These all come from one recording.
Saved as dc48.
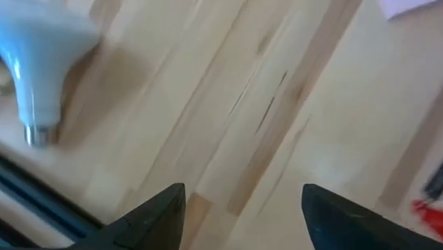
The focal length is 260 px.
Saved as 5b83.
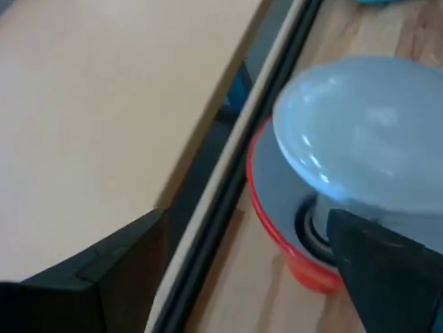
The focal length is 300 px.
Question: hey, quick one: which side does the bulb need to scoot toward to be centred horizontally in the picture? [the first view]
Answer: Right

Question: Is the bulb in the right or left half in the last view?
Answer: Right

